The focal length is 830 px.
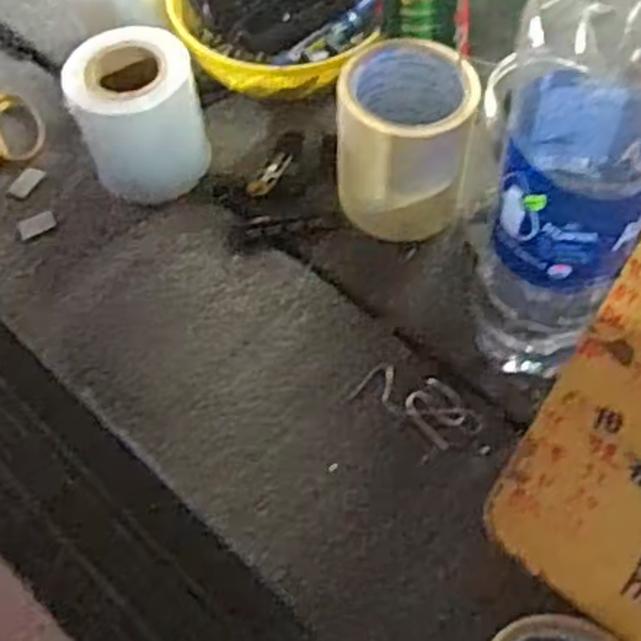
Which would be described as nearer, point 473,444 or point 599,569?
point 599,569

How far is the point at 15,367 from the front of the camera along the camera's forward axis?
530 millimetres

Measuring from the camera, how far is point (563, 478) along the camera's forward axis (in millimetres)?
475

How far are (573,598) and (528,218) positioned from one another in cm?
21.2

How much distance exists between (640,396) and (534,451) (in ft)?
0.22

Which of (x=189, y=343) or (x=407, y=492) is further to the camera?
(x=189, y=343)

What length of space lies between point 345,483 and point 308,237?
0.606 ft

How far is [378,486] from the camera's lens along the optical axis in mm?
521

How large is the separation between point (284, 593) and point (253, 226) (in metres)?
0.26

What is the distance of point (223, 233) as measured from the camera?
2.029 feet

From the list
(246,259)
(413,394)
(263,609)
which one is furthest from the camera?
(246,259)

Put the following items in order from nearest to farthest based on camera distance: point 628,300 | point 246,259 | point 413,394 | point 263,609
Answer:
1. point 628,300
2. point 263,609
3. point 413,394
4. point 246,259

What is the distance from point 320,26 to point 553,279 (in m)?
0.35

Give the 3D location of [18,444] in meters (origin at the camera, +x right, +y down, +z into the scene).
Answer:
(-0.174, 0.069, 0.519)

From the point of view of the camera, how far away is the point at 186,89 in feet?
1.90

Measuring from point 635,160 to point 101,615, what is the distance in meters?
0.38

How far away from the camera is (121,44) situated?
0.59m

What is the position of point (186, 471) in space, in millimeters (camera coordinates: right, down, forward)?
(-78, 87, 526)

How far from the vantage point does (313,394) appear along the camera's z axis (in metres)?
0.55

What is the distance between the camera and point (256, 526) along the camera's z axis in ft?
1.67

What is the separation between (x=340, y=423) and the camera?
54.2cm

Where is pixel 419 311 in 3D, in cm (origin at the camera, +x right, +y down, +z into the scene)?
(6.9, -0.7, 57.7)

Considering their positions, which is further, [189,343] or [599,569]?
[189,343]
